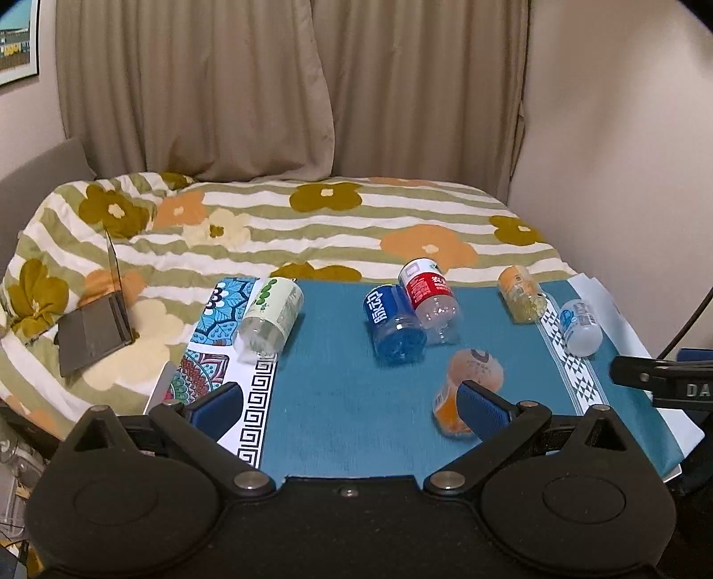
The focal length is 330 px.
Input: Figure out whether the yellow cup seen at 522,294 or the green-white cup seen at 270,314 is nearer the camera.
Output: The green-white cup
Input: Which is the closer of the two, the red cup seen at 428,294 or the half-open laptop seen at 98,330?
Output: The red cup
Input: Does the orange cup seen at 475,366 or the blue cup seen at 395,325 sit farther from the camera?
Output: The blue cup
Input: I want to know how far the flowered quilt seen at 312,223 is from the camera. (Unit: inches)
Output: 41.3 inches
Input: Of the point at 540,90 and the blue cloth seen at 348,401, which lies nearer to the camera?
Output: The blue cloth seen at 348,401
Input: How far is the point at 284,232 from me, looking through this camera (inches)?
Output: 40.0 inches
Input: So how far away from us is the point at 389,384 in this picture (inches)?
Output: 15.3 inches
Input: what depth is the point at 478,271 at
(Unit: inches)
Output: 34.7 inches
